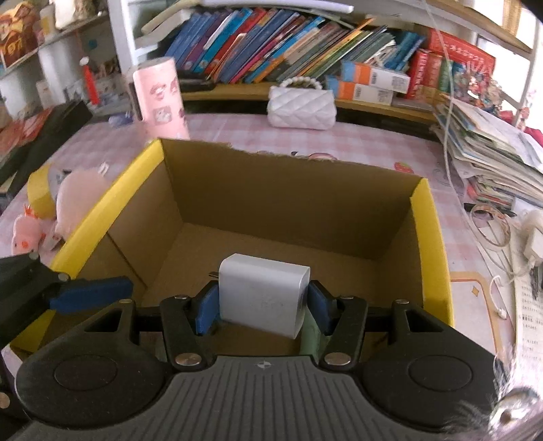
**Should the operator aim the camera further right or left to push the yellow-edged cardboard box located at (189, 204) out of the frame sooner?**
right

**In a 1x2 grid whose cells are indexed by increasing x, which cell contains the yellow-edged cardboard box located at (189, 204), column 1 or column 0?**
column 0

